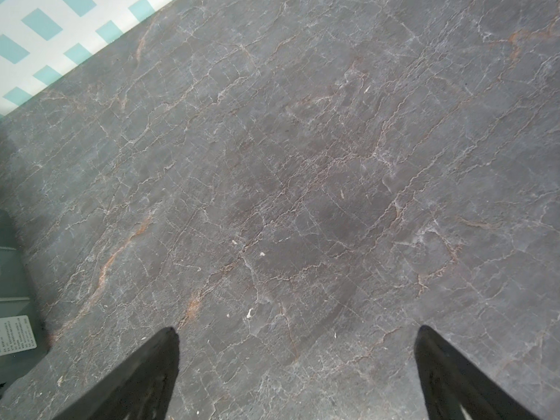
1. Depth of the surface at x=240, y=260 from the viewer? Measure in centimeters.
Approximately 23 cm.
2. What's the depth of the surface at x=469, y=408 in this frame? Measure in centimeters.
Approximately 7 cm.
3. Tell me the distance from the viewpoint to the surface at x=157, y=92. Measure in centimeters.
Approximately 31 cm.
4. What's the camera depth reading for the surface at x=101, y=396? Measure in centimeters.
Approximately 6 cm.
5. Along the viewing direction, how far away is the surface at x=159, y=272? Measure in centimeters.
Approximately 25 cm.
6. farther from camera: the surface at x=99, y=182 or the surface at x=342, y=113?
The surface at x=99, y=182.
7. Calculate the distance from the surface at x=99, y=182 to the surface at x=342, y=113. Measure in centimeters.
Approximately 29 cm.
